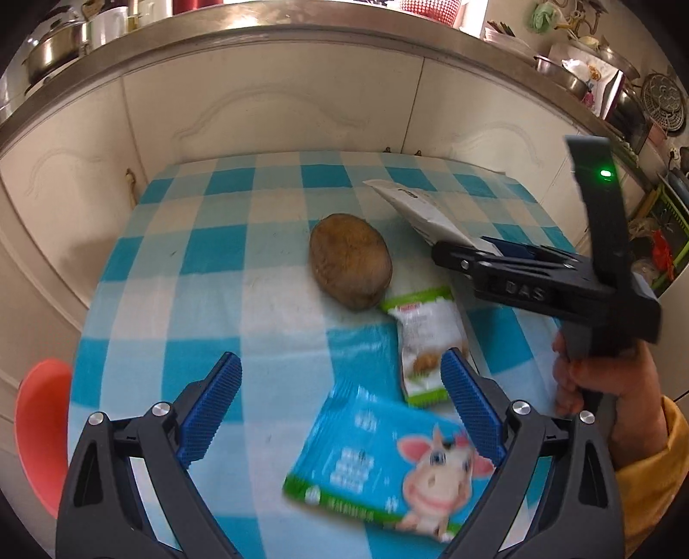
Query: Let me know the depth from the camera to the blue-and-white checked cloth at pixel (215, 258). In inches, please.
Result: About 7.9in from the camera.
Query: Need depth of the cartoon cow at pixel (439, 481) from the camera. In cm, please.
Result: 10.4cm, roughly.
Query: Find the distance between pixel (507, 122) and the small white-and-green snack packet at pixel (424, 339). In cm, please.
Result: approx 41.7cm
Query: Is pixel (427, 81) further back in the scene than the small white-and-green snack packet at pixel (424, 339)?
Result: Yes
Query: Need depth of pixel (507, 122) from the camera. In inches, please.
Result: Its depth is about 12.6in.
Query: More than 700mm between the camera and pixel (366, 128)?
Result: No
